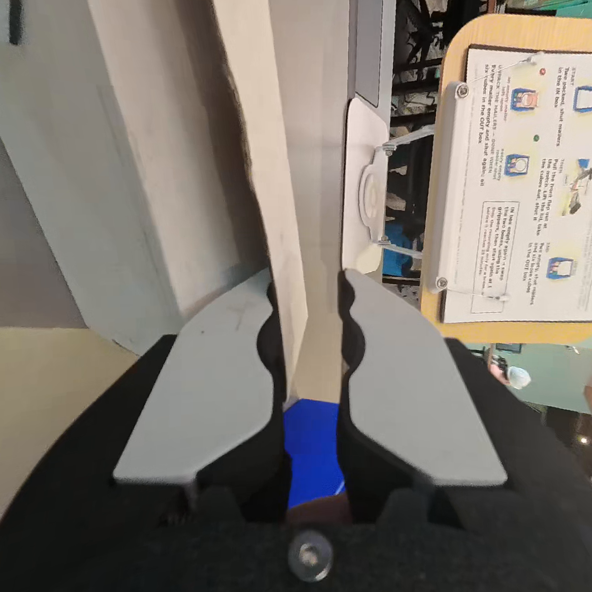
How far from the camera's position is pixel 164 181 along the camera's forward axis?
0.333ft

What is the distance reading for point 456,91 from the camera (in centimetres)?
35.3

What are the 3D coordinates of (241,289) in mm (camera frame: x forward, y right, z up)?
(113, -16, 2)

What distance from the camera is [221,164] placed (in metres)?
0.115

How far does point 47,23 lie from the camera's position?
0.094 metres

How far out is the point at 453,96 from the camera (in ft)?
1.166

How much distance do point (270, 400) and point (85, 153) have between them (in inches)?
3.56

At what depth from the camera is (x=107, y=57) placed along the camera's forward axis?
0.085 meters

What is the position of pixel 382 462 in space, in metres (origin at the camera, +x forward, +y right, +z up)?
(0.065, 0.016, -0.030)

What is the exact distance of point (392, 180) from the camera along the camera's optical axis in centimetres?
238.5

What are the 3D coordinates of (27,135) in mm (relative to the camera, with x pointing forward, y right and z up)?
(132, -92, 55)

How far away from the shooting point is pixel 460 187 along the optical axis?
0.383 meters

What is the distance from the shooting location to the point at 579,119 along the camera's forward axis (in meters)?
0.372

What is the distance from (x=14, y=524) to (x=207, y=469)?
0.029 meters
